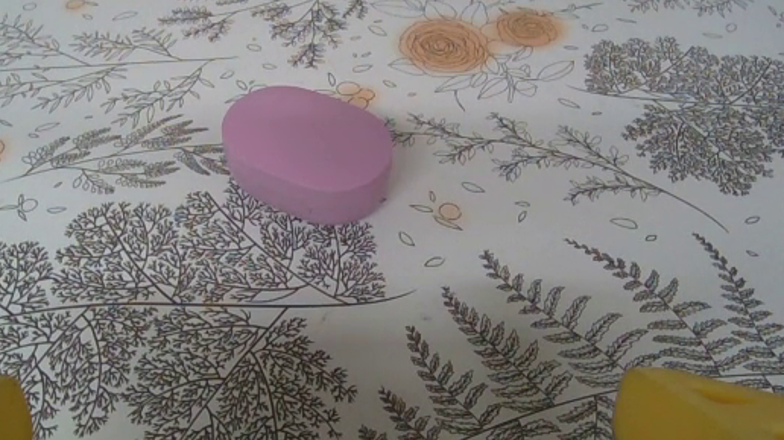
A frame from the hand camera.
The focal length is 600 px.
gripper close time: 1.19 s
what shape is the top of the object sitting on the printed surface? Its top is a flat, elongated oval with rounded ends.
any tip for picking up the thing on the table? Close the fingers across its narrower width and grip the side walls gently.
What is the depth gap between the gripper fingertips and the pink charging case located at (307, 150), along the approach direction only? 0.110 m.
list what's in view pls A pink rounded object, a white surface printed with plants and flowers, and yellow gripper fingertips at the bottom edge.
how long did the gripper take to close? 1.19 s
